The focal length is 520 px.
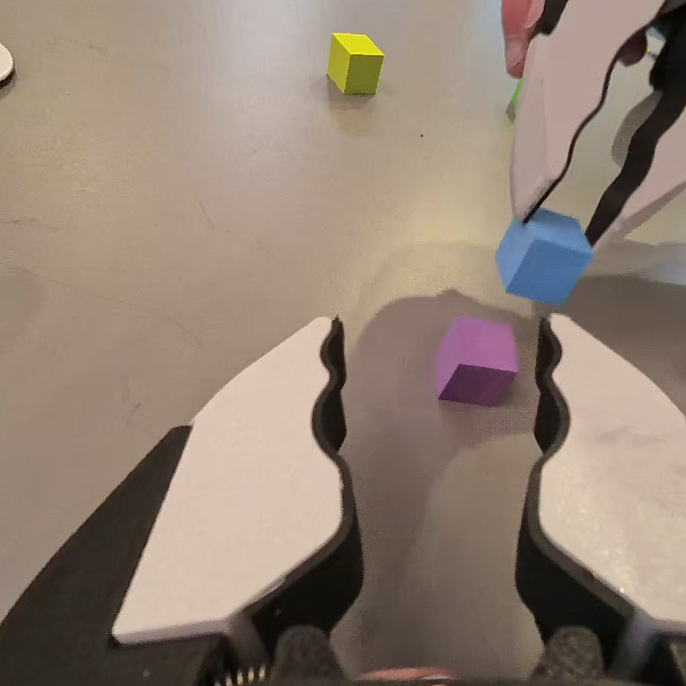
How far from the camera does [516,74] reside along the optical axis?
193 mm

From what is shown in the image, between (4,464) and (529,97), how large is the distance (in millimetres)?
192

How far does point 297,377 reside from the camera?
106mm

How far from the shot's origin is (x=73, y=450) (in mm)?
176

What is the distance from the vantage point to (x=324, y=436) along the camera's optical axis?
92mm

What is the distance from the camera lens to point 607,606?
2.23 inches

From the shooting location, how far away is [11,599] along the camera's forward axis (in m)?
0.149

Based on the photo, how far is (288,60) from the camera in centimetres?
36.1

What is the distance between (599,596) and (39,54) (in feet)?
1.165

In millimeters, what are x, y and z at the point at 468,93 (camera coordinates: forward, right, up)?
(392, 100, 192)

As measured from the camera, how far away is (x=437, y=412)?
204mm

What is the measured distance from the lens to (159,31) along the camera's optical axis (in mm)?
347

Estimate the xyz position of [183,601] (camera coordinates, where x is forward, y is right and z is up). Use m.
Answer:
(0.067, -0.018, -0.032)

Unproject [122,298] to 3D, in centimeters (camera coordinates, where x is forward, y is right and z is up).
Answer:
(21.6, -7.9, 1.6)
